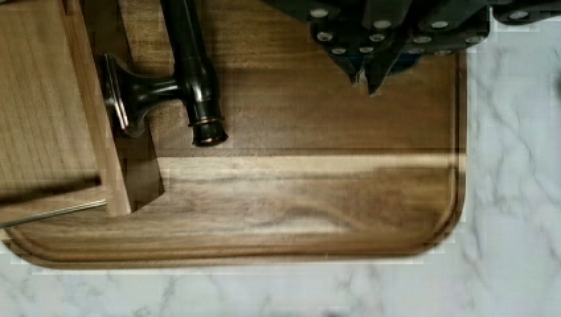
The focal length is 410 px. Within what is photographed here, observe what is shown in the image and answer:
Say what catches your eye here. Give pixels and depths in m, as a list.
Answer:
- serving tray (298, 198): 0.347 m

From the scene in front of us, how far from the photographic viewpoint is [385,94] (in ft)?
1.157

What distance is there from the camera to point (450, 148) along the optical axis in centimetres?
35.6

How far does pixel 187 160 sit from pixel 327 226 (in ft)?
0.429

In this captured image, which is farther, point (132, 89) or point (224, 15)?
point (224, 15)

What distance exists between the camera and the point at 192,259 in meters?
0.340

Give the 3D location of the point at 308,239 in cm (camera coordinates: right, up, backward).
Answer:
(1.9, -7.3, -34.9)

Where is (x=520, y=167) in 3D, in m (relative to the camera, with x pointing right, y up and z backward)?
(0.214, -0.012, -0.376)

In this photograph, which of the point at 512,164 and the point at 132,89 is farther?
the point at 512,164

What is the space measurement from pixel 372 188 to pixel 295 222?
0.238 ft

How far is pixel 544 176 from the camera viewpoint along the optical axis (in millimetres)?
378

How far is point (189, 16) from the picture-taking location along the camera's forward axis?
0.267 m

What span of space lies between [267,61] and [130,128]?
13.5cm

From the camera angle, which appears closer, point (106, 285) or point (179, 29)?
point (179, 29)

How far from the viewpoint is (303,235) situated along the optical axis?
0.349 meters

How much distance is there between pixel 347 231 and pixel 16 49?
0.296m

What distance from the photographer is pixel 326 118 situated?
348mm

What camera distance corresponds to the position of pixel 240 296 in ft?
1.175
